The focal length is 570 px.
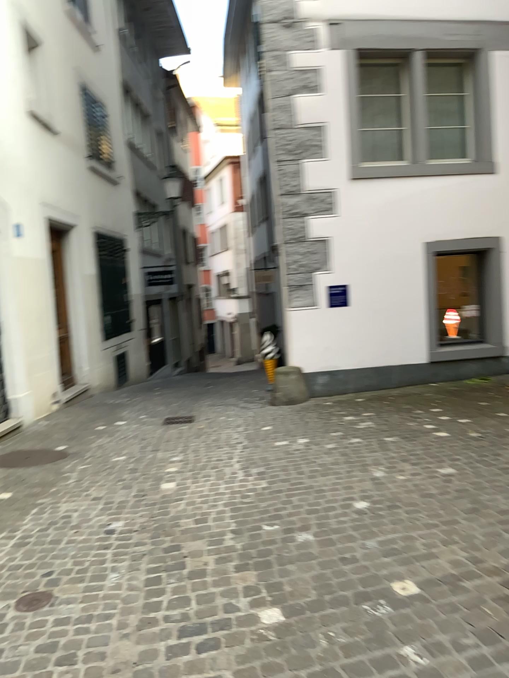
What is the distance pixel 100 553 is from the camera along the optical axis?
10.0 ft

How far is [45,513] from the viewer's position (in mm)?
3729

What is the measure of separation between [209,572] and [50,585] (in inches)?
30.4

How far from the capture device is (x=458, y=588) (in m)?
2.36

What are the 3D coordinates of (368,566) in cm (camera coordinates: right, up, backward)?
(53, -108, -261)

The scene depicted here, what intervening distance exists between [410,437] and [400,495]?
1326mm

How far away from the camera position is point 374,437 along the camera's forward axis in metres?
4.85

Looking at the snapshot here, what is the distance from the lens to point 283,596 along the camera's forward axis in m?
2.45

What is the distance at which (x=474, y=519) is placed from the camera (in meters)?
3.01

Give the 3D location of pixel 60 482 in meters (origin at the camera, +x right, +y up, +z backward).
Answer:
(-1.49, -1.17, -4.39)

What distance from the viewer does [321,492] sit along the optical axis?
3.65m

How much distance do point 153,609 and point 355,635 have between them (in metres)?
0.88

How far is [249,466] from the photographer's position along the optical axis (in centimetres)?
441

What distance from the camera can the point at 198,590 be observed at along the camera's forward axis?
2.58 m

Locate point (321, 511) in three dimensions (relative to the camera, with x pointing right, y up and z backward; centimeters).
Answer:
(40, -106, -334)
